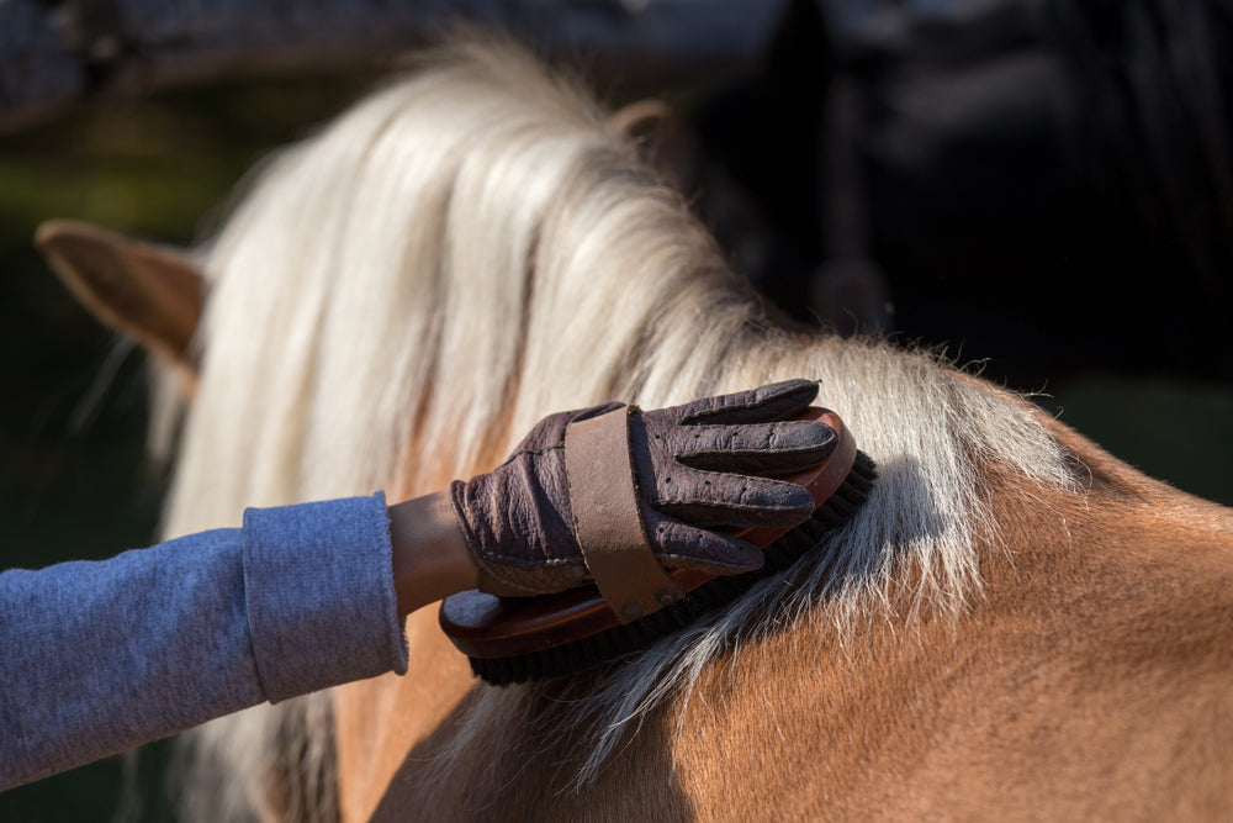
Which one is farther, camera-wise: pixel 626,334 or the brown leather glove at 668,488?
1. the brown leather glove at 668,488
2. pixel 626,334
2
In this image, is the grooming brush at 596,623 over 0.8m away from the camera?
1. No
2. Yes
1
